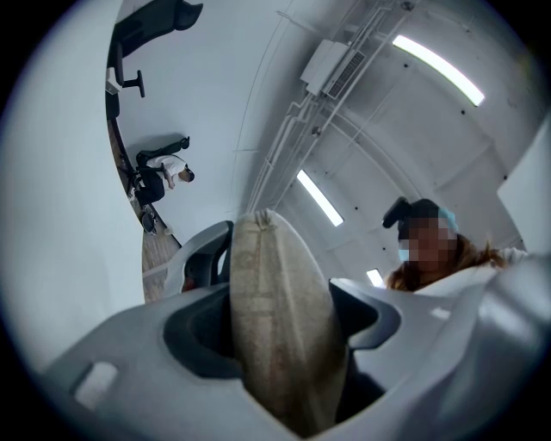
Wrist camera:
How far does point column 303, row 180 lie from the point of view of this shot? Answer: 2.26 m
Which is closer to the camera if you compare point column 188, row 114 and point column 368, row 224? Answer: point column 188, row 114
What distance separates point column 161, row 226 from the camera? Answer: 2.51 m
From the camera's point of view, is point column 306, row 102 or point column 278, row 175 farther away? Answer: point column 278, row 175
